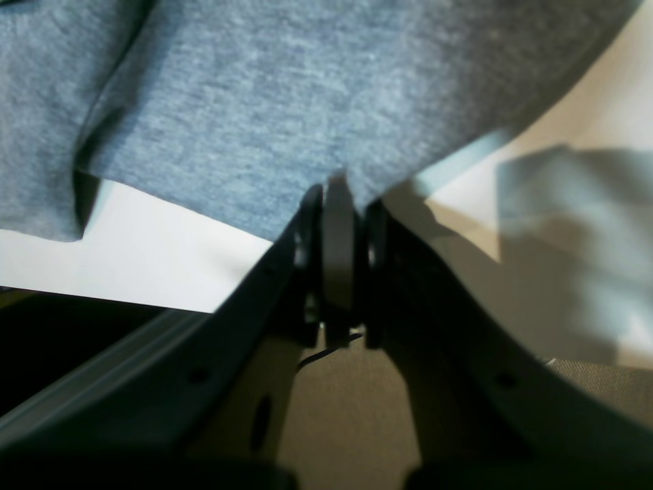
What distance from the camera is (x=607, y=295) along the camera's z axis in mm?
94

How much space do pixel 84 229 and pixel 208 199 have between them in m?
0.105

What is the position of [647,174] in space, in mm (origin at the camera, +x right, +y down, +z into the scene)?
(73, -16, 79)

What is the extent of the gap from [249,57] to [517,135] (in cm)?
7.8

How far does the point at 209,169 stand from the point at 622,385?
0.477 feet

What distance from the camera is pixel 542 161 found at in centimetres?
8.9

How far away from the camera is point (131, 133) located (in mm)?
143

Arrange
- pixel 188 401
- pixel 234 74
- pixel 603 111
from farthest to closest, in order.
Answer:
1. pixel 234 74
2. pixel 603 111
3. pixel 188 401

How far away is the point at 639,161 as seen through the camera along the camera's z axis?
7.9 cm

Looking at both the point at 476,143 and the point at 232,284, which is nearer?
the point at 476,143

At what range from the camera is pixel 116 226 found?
18.6 cm

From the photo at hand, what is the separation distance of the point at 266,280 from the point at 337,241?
0.062 feet

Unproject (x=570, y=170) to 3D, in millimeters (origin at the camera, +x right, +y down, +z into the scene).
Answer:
(59, -18, 87)

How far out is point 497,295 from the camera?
0.357ft

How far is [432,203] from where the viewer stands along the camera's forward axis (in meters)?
0.107

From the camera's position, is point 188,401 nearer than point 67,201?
Yes

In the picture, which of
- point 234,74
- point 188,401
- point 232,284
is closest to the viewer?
point 188,401

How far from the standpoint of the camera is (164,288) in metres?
0.189

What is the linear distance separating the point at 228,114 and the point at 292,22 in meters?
0.035

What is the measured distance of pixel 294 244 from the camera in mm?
93

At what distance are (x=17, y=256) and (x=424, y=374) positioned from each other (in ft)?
0.931

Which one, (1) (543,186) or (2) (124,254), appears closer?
(1) (543,186)

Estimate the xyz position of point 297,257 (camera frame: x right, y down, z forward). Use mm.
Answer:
(-7, 3, 89)
